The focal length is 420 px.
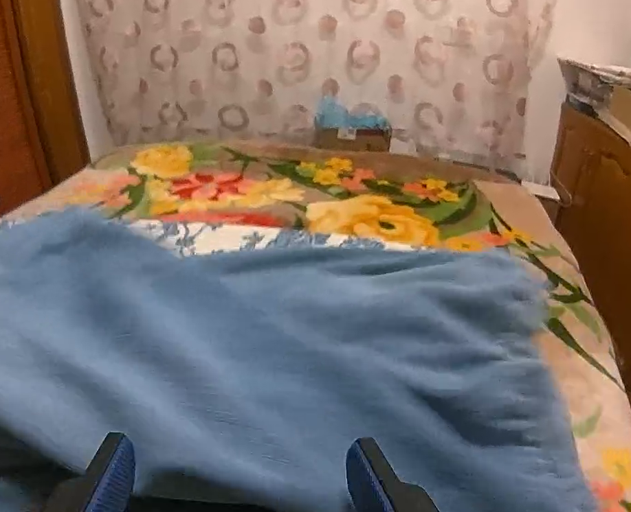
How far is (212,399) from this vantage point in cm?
13.6

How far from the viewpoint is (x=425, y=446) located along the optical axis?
14.0 centimetres

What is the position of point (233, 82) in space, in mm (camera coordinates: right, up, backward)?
(-364, 867, -1937)

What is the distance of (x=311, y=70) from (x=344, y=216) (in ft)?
3.857

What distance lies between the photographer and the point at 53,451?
10.2cm

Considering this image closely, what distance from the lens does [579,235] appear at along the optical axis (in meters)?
1.619

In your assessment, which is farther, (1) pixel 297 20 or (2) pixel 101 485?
(1) pixel 297 20

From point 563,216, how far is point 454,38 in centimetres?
94.0

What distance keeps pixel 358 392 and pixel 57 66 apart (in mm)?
2369

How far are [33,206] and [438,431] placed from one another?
121.6cm

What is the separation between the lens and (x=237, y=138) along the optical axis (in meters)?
2.084

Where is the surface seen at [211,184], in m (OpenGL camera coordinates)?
(-0.288, 0.209, -1.173)

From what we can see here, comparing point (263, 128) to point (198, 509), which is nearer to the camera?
point (198, 509)

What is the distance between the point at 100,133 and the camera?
84.34 inches

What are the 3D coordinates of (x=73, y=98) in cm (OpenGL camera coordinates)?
(-127.1, 93.9, -196.4)

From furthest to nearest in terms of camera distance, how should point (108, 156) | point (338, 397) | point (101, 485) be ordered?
1. point (108, 156)
2. point (338, 397)
3. point (101, 485)

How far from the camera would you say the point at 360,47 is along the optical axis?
5.876 feet

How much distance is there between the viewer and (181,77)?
1.943 m

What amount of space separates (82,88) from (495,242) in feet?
7.165

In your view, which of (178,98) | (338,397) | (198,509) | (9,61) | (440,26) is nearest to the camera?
(198,509)

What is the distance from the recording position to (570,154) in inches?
67.58

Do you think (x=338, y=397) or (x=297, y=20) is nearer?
(x=338, y=397)

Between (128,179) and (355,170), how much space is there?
2.194ft
